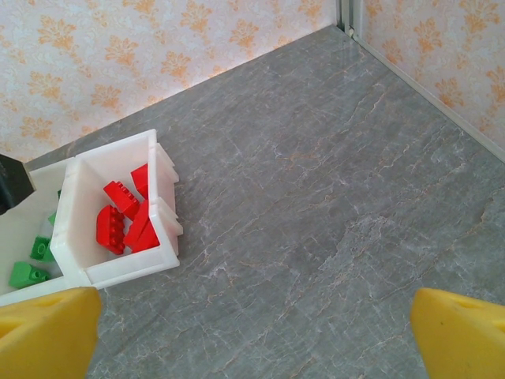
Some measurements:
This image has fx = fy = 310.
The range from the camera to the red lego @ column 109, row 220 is sixteen inches.
